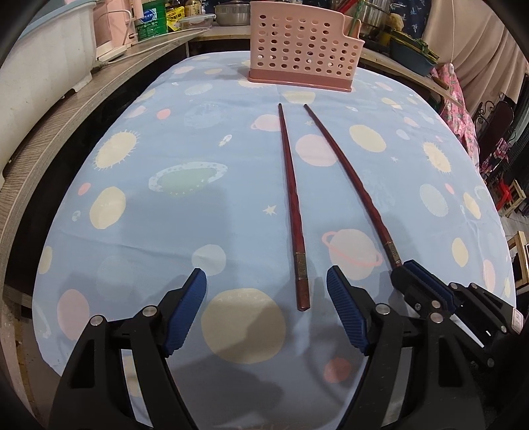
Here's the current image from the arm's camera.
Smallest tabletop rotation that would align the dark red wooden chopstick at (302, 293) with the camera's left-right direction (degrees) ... 87°
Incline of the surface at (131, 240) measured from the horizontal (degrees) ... 0°
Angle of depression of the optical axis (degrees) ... 60°
